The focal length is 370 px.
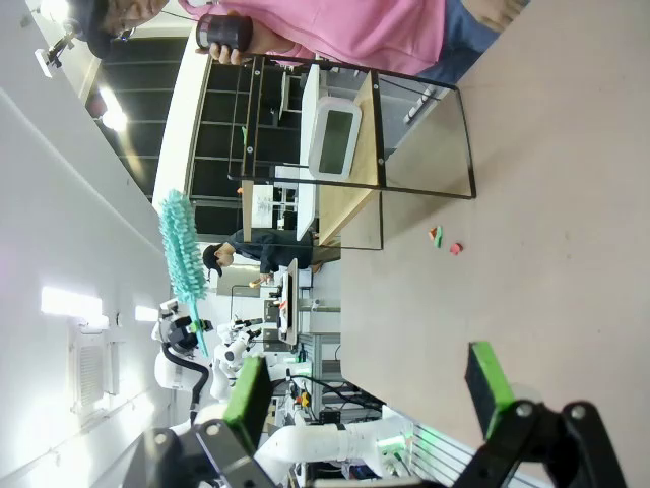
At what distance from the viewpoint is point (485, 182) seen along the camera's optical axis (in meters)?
0.497

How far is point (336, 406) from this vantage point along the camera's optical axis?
7.946ft

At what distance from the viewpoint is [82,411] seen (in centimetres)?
238.4

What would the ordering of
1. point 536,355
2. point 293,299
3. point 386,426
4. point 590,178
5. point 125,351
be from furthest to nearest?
point 125,351 → point 293,299 → point 386,426 → point 536,355 → point 590,178

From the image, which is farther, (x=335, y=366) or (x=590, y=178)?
(x=335, y=366)

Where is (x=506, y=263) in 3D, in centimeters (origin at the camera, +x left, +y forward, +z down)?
(-24.8, 44.7, 1.1)

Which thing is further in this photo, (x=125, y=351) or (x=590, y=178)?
(x=125, y=351)

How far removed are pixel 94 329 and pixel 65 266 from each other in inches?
29.21

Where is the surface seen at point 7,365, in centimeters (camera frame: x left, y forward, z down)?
(180.1, 152.1, 63.6)

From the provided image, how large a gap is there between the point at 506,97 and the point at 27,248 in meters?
2.535

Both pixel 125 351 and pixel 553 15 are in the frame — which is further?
pixel 125 351

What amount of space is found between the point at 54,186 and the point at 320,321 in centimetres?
241.3

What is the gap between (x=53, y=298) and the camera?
2.142 metres

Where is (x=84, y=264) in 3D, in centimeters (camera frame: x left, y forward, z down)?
(195.4, 267.3, 7.7)

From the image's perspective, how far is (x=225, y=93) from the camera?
5.885 meters

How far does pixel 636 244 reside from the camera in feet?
0.815

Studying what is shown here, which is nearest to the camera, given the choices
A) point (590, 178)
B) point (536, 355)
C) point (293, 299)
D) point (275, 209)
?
point (590, 178)

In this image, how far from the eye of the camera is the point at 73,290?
246.5 cm

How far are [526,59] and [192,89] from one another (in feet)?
20.764

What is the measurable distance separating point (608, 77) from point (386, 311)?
26.83 inches

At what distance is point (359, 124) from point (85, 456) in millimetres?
3186

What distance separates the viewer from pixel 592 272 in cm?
30.3

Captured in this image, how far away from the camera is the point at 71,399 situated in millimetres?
2244
